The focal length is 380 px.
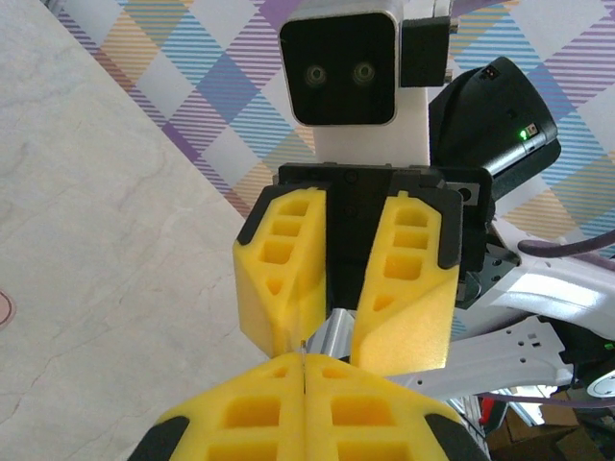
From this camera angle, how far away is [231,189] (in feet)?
2.466

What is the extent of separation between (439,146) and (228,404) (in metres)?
0.191

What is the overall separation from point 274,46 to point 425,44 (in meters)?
0.560

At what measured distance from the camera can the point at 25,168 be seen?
1.410 ft

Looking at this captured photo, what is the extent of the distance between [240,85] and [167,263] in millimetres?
347

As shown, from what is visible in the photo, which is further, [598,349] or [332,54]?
[598,349]

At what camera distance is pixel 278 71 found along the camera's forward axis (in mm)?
638

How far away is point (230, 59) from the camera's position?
648 mm

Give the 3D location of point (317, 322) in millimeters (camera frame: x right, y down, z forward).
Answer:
(6, 34, 140)

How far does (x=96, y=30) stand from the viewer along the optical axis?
0.681 m

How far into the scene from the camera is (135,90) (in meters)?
0.712

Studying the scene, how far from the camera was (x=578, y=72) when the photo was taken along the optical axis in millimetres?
542

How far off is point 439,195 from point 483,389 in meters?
0.348

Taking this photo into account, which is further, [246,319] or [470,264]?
[470,264]

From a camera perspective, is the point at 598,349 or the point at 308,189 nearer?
the point at 308,189

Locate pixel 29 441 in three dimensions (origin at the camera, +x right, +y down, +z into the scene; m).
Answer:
(-0.218, 0.168, 0.299)

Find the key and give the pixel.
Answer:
[305, 347]

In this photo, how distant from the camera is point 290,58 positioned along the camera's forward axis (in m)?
0.141
